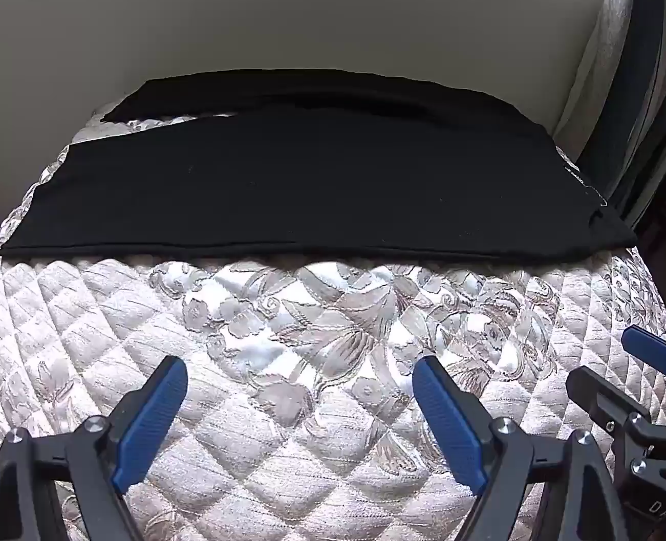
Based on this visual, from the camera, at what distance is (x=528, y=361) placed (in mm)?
156

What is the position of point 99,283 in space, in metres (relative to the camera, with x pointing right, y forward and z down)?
(-0.133, 0.147, 0.008)

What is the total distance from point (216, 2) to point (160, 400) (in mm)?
582

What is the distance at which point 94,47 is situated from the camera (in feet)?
1.164

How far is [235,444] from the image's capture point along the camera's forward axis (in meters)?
0.114

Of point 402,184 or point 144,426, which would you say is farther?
point 402,184

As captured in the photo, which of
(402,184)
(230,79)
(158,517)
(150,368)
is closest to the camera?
(158,517)

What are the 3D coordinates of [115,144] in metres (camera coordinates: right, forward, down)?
(-0.205, 0.234, -0.123)

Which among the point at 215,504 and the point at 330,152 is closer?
the point at 215,504

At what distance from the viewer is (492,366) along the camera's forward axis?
152mm

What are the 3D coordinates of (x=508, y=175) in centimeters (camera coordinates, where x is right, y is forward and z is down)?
(16.5, 25.4, -8.7)

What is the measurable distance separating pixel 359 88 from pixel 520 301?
0.870 feet

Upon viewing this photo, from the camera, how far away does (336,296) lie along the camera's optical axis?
166 mm

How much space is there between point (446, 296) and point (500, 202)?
107 mm

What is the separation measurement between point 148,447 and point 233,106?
318mm

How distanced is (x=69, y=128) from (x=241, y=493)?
763mm

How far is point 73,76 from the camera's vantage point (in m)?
0.382

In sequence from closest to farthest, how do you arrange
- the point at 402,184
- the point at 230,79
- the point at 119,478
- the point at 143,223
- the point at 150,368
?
the point at 119,478
the point at 150,368
the point at 143,223
the point at 402,184
the point at 230,79

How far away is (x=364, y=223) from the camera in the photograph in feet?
0.631

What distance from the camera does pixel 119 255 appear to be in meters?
0.161

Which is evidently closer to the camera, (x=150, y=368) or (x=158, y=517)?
(x=158, y=517)

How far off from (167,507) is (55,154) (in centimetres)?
80.5

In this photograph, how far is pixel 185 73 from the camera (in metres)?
0.452
